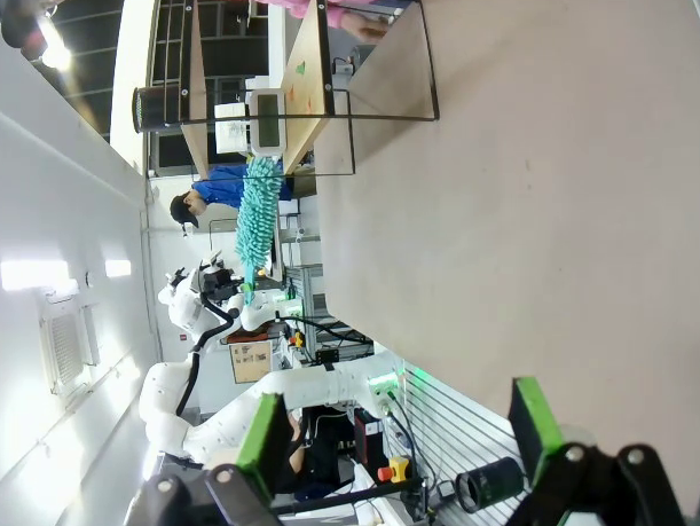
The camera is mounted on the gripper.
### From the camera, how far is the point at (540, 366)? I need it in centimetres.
39 centimetres

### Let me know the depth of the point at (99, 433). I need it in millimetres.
3083 millimetres

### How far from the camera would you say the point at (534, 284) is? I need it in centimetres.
39 centimetres

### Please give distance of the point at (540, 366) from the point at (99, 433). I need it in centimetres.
392 centimetres

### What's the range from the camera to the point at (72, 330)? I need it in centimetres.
294 centimetres

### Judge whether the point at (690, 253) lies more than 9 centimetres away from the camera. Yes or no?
yes

